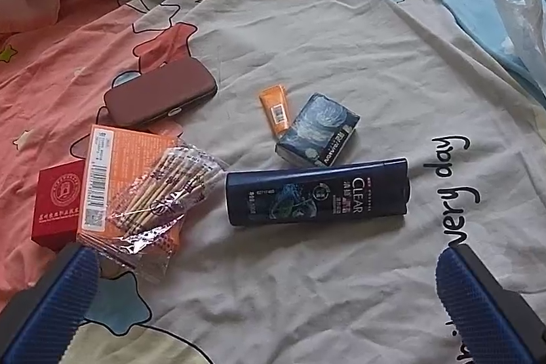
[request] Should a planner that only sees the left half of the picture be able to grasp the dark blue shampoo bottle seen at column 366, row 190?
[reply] no
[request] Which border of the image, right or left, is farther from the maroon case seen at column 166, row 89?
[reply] right
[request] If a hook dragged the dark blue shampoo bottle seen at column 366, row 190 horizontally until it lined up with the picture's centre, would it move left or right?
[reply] left
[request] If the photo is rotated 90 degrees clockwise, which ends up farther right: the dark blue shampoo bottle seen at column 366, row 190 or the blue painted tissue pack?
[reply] the blue painted tissue pack
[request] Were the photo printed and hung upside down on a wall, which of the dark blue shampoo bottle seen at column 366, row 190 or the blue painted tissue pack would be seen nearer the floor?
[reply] the blue painted tissue pack
